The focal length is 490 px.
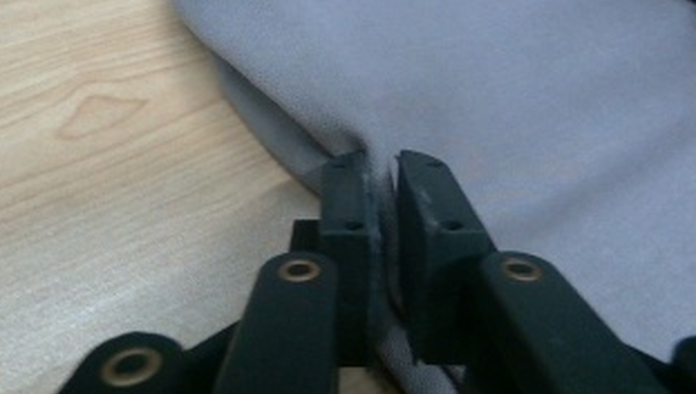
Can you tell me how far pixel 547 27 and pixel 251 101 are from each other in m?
0.091

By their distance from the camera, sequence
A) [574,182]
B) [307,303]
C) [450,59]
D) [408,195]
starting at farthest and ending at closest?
[450,59], [574,182], [408,195], [307,303]

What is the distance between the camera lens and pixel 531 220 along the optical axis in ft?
0.336

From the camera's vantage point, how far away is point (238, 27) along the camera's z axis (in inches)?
4.62

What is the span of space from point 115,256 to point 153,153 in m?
0.026

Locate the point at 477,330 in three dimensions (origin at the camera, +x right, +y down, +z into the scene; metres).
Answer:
(0.019, 0.019, 0.072)

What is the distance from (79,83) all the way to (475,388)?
4.50 inches

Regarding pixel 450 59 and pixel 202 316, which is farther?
pixel 450 59

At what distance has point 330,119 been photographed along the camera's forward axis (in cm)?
10.5

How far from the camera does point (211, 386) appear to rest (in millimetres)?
64

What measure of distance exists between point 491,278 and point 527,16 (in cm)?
10.5

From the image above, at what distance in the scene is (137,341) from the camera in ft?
0.201

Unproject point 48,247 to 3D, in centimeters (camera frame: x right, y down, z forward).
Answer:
(-6.4, 1.1, 10.2)

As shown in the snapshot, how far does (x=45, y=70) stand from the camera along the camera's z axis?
0.397 ft

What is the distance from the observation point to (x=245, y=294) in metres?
0.103

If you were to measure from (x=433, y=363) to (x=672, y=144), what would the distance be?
0.086 metres

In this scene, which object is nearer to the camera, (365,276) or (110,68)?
(365,276)

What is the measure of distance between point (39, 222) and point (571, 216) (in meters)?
0.115

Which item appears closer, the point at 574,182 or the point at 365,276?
the point at 365,276

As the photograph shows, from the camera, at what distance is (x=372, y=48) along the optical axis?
0.127 m

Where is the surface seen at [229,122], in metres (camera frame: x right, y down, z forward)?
(-0.029, -0.018, 0.116)

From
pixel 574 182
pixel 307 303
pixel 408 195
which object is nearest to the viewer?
pixel 307 303

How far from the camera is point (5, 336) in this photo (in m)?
0.094
